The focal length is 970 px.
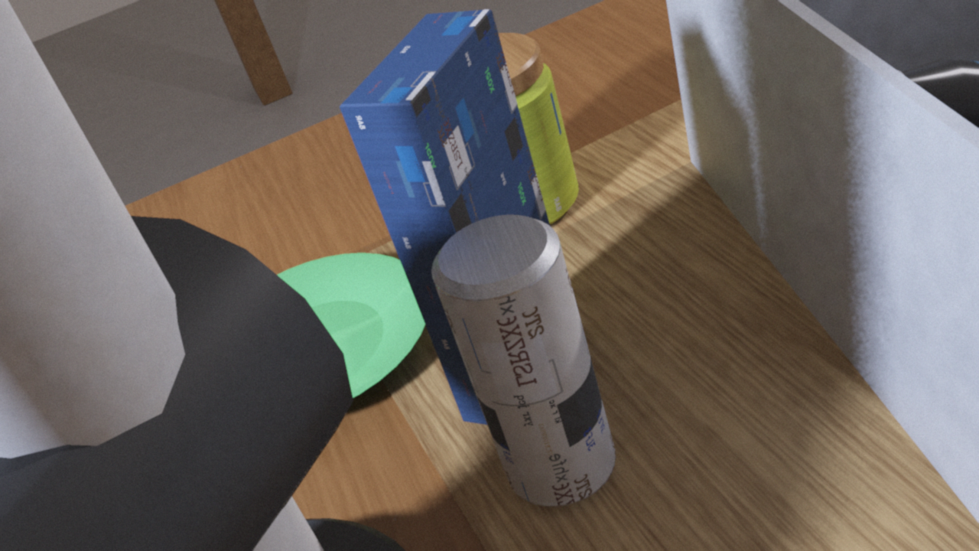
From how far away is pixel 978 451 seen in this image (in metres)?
0.365

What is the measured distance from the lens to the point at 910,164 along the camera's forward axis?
343 millimetres

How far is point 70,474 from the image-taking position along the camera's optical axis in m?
0.252

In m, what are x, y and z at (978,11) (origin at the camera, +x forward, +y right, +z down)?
(0.613, 0.311, -0.167)

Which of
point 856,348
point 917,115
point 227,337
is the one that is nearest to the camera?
point 227,337

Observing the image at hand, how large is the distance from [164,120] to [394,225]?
3.074 meters

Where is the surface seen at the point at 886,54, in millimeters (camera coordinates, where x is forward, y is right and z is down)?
(617, 253, -141)

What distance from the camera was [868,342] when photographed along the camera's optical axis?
0.438 m

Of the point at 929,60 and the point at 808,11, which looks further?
the point at 929,60

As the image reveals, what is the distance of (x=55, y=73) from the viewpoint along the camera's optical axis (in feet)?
12.985

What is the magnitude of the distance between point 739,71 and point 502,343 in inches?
8.16

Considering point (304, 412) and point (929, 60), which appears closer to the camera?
point (304, 412)

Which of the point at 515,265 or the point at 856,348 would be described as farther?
the point at 856,348

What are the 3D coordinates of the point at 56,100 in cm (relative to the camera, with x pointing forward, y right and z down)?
(24.6, -11.0, -4.5)

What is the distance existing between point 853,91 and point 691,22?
0.186 meters

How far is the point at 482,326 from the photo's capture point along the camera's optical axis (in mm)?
377

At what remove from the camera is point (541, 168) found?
0.595m

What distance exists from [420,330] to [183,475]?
0.926 ft

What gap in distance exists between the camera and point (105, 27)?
14.000 feet

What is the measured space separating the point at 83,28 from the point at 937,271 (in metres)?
4.598

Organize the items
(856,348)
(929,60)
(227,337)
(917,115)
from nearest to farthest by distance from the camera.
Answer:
(227,337) < (917,115) < (856,348) < (929,60)

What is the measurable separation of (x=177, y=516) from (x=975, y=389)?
10.92 inches

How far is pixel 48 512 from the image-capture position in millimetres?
245
